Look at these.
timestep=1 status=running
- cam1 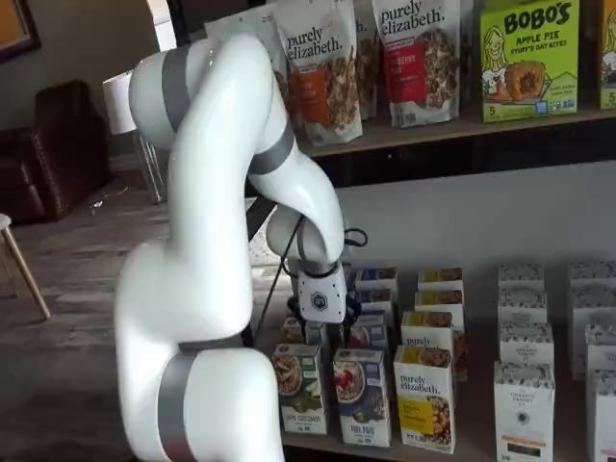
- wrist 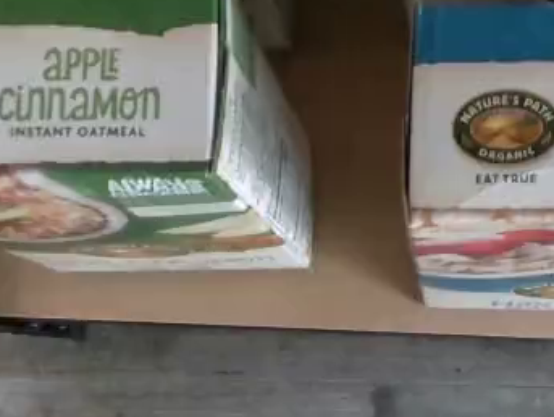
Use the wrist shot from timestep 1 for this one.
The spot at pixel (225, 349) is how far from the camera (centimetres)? approximately 56.0 centimetres
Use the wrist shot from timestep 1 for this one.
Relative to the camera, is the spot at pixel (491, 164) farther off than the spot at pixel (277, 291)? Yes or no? no
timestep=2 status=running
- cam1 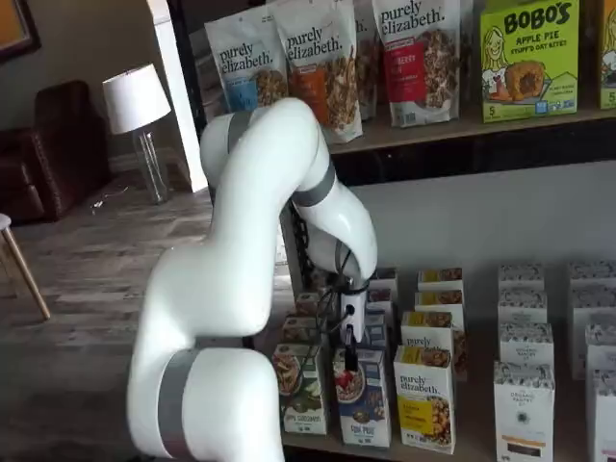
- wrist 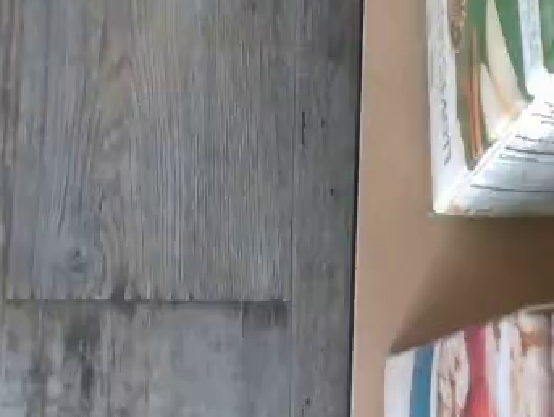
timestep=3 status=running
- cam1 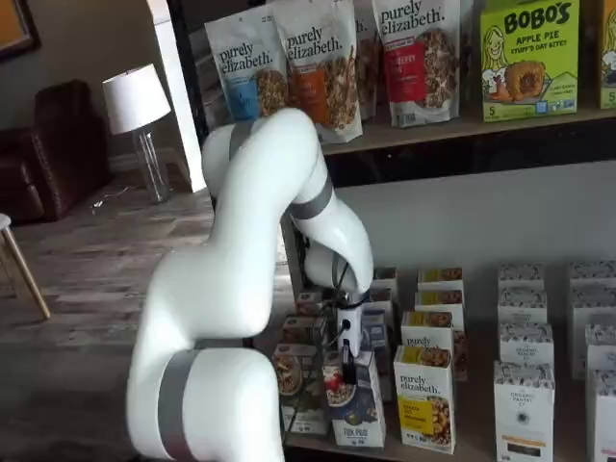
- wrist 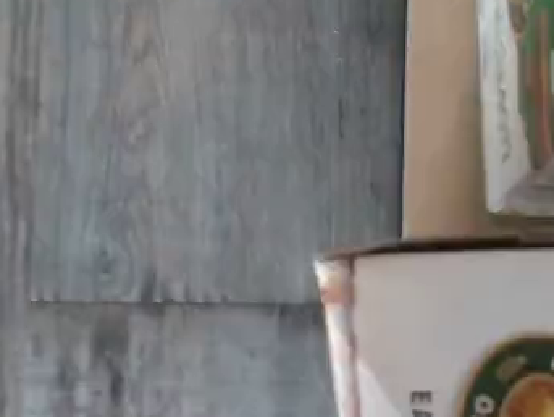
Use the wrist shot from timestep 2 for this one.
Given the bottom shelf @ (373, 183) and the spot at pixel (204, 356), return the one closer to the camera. the bottom shelf @ (373, 183)
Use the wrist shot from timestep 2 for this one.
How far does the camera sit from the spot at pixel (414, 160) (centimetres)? approximately 38.7 centimetres
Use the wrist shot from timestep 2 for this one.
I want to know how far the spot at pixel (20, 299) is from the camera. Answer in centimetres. approximately 46.2 centimetres
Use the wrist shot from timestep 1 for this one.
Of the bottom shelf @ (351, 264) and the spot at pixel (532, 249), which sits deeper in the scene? the bottom shelf @ (351, 264)
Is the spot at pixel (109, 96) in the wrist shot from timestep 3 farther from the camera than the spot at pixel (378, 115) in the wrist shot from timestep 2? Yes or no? yes
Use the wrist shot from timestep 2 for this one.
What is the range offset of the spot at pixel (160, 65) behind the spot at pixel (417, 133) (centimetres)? approximately 9.6 centimetres
